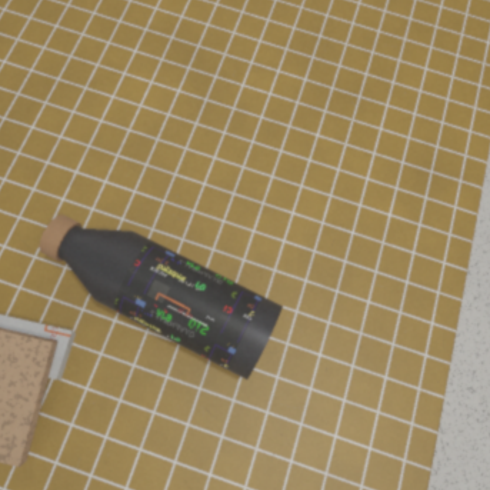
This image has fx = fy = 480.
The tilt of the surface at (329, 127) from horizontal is 0°.
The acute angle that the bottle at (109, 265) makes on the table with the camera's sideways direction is 26°.
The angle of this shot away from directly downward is 18°.
